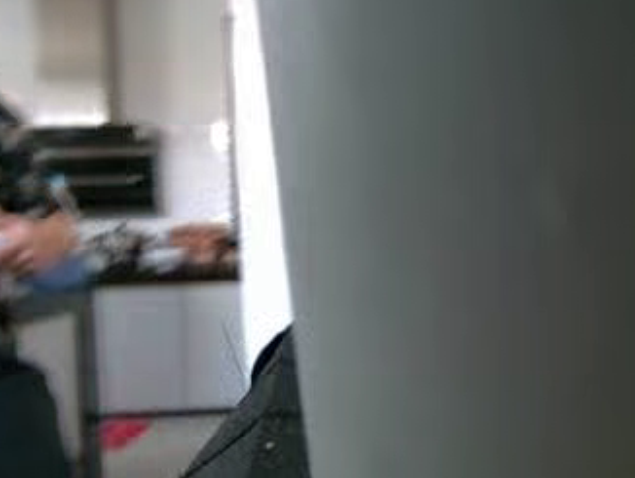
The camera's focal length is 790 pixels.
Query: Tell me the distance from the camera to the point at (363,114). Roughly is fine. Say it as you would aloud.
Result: Five centimetres
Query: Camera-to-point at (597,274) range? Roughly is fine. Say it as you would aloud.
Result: Four centimetres
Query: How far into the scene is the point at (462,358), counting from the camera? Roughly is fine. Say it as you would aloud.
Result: Five centimetres
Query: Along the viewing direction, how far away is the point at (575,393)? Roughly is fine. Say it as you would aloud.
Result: Five centimetres
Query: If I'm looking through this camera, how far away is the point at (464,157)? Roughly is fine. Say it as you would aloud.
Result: Four centimetres
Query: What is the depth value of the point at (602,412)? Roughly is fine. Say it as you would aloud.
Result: Five centimetres
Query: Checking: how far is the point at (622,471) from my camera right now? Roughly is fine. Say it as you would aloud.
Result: Five centimetres
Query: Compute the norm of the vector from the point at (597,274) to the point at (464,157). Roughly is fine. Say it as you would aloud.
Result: One centimetre
